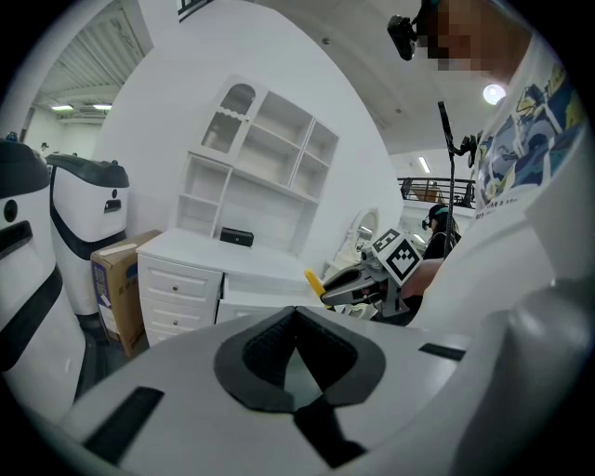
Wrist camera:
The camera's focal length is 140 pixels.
how far away is pixel (198, 322) from the camera in this shot
A) 0.2 metres
B) 0.9 metres
C) 0.3 metres
D) 0.5 metres
=> D
Say whether pixel (334, 179) is located less than 3 metres from the camera that shot this.
A) Yes
B) No
=> A
what is distance of pixel (397, 150) to the camera
A) 3.8 metres
B) 2.0 metres
=> A
